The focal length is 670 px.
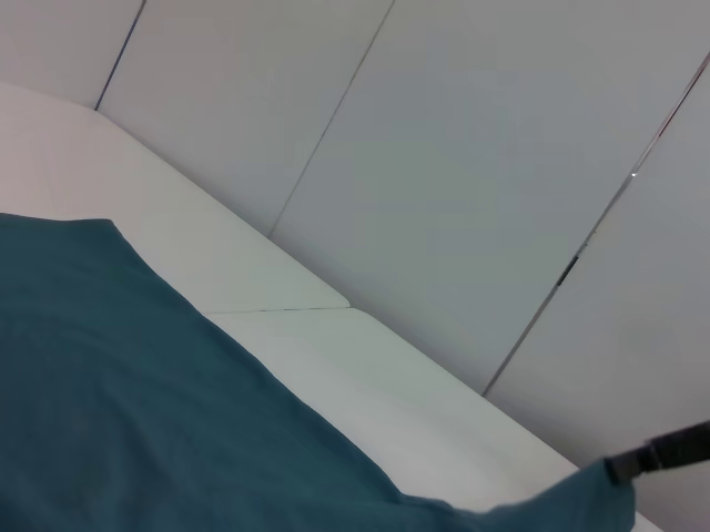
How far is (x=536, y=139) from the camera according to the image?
0.823m

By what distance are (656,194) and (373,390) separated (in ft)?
1.293

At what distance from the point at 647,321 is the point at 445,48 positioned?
0.419 meters

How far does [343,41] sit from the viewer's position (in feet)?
3.096

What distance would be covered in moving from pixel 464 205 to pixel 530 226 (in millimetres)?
88

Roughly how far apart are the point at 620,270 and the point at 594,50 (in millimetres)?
258

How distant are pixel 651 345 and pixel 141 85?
0.842m

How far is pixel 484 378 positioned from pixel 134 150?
0.613 m

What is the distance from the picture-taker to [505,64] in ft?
2.754

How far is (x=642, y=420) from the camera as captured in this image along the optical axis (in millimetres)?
768

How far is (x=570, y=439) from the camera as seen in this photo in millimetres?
800

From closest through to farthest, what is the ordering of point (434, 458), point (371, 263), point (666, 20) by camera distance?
point (434, 458) < point (666, 20) < point (371, 263)

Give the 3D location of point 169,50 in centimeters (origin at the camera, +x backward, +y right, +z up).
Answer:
(-107.4, -28.1, 34.8)

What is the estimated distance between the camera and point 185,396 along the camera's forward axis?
46.4 cm

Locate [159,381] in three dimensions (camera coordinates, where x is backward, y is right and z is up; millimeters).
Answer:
(-464, -129, -76)

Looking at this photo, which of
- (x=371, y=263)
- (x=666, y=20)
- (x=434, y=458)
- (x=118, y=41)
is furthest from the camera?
(x=118, y=41)

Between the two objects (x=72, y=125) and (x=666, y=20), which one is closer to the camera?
(x=666, y=20)

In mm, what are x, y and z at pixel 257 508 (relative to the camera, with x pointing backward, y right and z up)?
(-390, -52, -137)

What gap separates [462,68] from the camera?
866 millimetres

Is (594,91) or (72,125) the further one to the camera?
(72,125)

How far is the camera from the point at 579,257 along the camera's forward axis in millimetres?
800

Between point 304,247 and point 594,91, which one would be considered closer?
point 594,91

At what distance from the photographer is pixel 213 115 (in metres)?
1.041
